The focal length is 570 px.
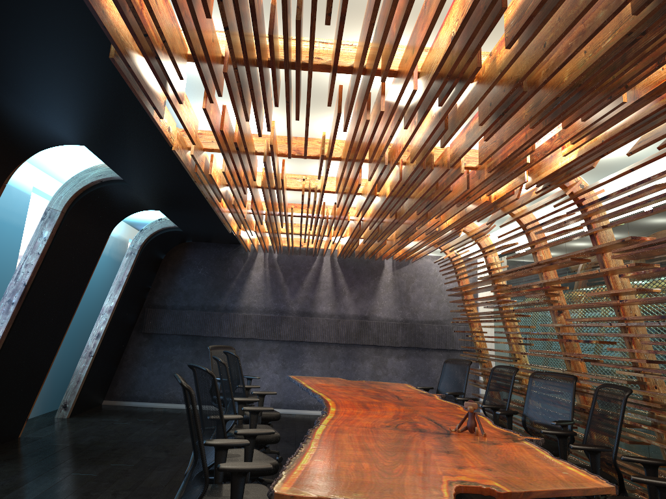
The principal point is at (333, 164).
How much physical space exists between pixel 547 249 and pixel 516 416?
4565mm

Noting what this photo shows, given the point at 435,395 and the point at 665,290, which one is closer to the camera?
the point at 665,290

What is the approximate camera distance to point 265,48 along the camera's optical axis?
3263 millimetres

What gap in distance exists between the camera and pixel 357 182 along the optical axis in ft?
18.8

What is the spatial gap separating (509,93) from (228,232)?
7.20m

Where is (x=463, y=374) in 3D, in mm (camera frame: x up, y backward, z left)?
(-2949, -7982, -1825)

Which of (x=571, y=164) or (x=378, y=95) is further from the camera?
(x=571, y=164)

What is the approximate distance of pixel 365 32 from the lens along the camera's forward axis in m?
2.82

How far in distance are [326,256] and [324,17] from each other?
8045 mm

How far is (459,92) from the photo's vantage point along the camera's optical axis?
3369 millimetres

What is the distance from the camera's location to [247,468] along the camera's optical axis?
3.02 meters

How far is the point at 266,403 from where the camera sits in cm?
1058

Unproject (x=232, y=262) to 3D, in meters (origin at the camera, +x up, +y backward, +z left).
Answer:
(-1.95, -11.25, 1.98)

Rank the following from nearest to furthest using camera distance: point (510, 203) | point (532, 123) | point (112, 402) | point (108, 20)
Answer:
point (108, 20), point (532, 123), point (510, 203), point (112, 402)

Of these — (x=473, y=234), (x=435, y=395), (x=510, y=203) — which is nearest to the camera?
(x=510, y=203)

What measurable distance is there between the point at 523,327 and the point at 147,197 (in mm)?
5007

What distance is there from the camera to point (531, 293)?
22.2ft

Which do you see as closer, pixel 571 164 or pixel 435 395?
pixel 571 164

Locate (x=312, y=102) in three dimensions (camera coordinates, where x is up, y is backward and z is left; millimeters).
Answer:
(572, -5337, 192)

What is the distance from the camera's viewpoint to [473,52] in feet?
9.47

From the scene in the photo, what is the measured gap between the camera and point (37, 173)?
830 centimetres

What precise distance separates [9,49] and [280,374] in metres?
8.71

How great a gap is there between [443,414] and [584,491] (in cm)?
256
